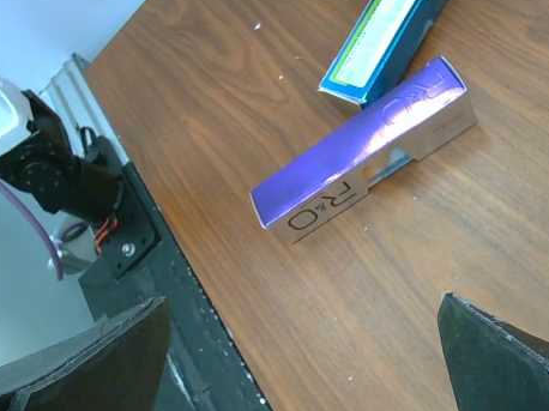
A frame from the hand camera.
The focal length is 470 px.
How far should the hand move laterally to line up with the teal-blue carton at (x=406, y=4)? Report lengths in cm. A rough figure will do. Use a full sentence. The lateral move that lines the hand up with the teal-blue carton at (x=406, y=4) is 8 cm right.
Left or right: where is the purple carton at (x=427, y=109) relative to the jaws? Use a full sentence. For alignment with the purple carton at (x=427, y=109), the direction of travel is right.
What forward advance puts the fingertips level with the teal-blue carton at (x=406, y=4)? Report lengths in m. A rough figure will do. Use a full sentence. For the fingertips to be even with the teal-blue carton at (x=406, y=4), the arm must advance 0.33 m.
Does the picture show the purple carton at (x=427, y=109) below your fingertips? No.
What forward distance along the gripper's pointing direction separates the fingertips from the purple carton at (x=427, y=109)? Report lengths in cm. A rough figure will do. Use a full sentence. Along the tool axis, the purple carton at (x=427, y=109) sits beyond the tool tip by 22 cm.
